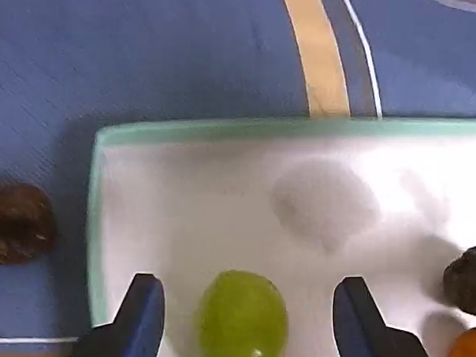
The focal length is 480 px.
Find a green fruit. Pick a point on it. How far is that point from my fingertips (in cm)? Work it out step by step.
Where the fingertips would meet: pixel (242, 284), depth ≈ 13.1 cm
Green fruit: pixel (242, 317), depth ≈ 17.4 cm
Forward = object depth − fingertip depth = 17.4 − 13.1 = 4.3 cm
Right of the fingertips ≈ 0.0 cm
Down from the fingertips ≈ 2.5 cm
Straight-line distance = √(forward² + right² + down²) = √(4.3² + 0.0² + 2.5²) = 5.0 cm
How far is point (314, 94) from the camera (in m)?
0.261
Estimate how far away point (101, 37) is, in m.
0.242
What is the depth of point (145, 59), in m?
0.244
